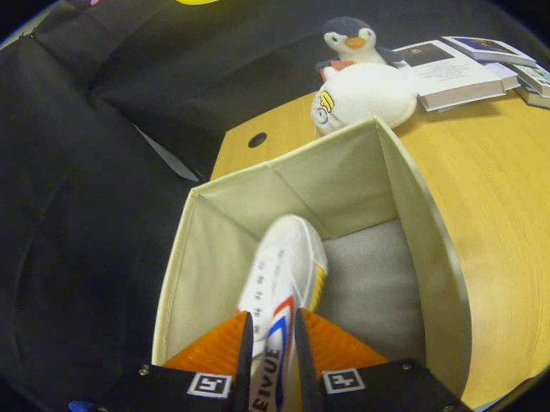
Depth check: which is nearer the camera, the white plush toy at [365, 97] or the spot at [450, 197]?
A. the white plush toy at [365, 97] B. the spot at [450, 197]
B.
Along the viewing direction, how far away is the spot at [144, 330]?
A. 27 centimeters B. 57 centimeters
B.
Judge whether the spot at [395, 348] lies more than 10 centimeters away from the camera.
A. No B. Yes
B.
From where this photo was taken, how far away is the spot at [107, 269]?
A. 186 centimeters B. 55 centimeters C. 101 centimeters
B.
